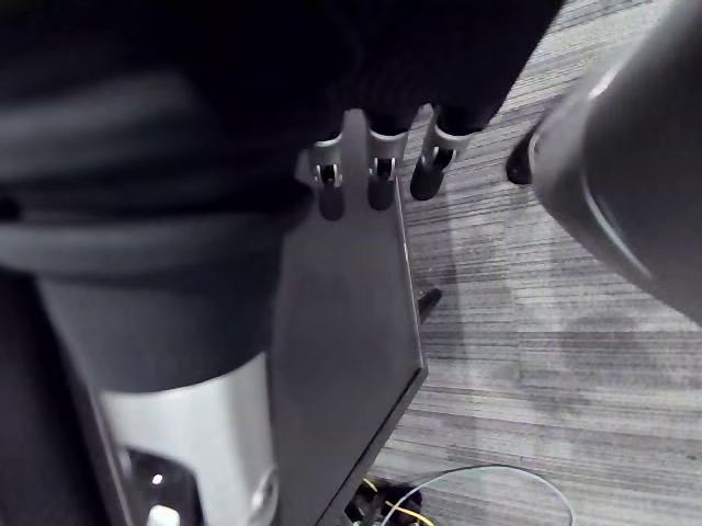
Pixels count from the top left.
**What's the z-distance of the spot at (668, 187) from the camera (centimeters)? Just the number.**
14.4

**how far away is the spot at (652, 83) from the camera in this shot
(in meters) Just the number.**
0.135

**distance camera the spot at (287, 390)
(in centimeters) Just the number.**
22.1

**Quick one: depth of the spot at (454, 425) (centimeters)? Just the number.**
72.0

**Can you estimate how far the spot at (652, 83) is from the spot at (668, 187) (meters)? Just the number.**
0.045

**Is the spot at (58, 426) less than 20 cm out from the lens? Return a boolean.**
true

